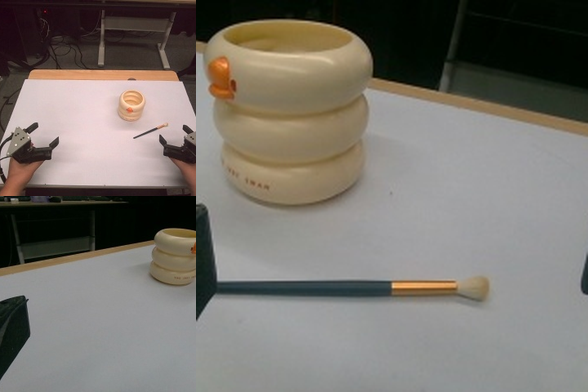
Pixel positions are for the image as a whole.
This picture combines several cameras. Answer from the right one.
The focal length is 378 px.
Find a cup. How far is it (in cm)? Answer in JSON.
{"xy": [288, 108], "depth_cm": 20.6}
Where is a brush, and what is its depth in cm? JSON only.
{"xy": [352, 288], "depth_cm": 19.9}
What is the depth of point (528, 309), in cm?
20.1
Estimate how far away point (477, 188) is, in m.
0.291
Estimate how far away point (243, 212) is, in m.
0.247
